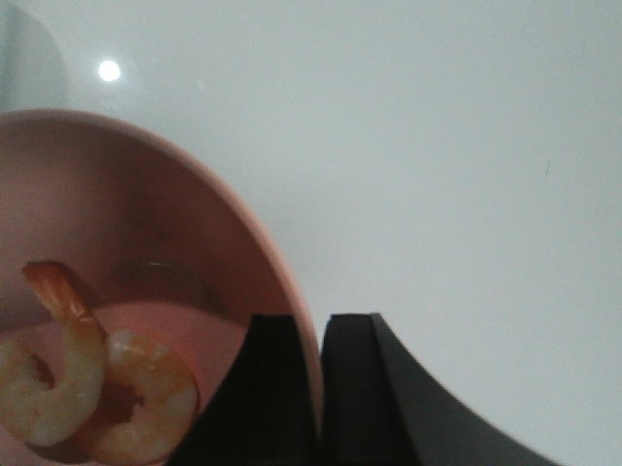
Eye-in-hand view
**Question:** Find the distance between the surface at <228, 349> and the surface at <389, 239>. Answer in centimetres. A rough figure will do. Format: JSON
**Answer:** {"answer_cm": 16}

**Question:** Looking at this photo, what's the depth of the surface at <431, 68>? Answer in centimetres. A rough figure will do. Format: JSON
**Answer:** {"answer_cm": 32}

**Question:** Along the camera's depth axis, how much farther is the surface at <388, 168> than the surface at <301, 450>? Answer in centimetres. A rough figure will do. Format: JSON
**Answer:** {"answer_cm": 24}

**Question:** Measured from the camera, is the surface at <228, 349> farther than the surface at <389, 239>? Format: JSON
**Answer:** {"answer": false}

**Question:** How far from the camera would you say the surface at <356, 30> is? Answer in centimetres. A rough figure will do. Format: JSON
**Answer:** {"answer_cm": 31}

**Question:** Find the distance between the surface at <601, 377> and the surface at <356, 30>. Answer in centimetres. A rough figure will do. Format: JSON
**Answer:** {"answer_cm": 27}

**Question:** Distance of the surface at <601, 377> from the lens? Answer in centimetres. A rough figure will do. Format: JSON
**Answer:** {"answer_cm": 30}

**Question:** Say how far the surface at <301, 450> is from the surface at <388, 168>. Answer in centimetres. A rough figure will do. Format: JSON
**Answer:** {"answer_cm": 25}

